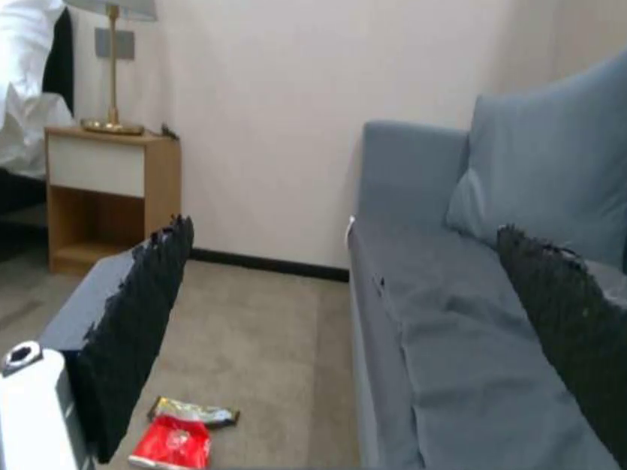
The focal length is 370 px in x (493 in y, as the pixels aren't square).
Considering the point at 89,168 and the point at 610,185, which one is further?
the point at 89,168

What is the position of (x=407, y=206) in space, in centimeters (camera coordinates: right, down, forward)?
(38.8, -8.8, 150.8)

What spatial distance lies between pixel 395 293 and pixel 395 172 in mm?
843

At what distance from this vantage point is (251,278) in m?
1.666

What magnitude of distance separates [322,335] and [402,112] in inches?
32.54

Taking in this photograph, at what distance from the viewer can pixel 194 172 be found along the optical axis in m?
1.712

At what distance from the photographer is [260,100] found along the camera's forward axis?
1.651 metres

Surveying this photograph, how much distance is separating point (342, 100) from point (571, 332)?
1612 millimetres

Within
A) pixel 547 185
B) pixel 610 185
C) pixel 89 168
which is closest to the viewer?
pixel 610 185

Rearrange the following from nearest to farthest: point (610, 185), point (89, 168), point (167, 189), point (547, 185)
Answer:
point (610, 185) → point (547, 185) → point (89, 168) → point (167, 189)

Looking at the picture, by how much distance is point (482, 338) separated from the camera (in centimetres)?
62.5

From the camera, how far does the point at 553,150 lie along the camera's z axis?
1012mm

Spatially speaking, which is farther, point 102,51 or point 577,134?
point 102,51

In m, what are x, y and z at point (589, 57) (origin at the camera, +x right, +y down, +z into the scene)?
(1.010, -0.489, 1.332)

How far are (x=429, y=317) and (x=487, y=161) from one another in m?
0.796

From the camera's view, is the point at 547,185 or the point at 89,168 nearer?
the point at 547,185

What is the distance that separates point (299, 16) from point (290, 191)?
0.574 metres

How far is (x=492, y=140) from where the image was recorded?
127.8 centimetres

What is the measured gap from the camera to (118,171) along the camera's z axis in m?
1.376

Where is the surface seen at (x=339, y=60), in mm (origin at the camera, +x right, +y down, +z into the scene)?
(114, -576, 1603)

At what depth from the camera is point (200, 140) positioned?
5.550ft

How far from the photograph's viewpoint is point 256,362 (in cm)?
113.0

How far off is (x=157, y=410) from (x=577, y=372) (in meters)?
0.955
